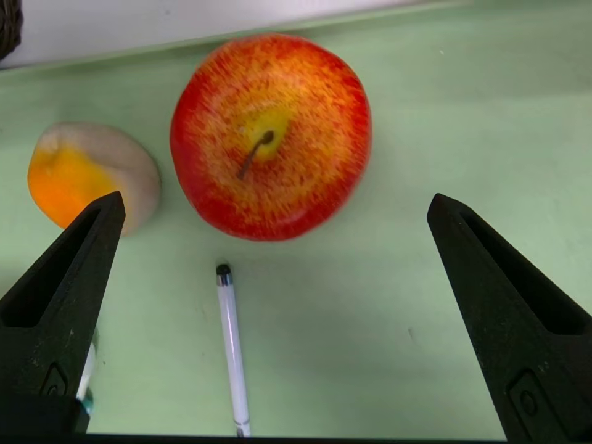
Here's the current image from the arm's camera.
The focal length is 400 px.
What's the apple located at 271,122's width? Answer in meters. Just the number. 0.067
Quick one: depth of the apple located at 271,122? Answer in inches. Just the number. 5.3
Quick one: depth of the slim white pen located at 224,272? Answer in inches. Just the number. 8.3
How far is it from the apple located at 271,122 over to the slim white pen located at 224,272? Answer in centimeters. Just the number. 9.9
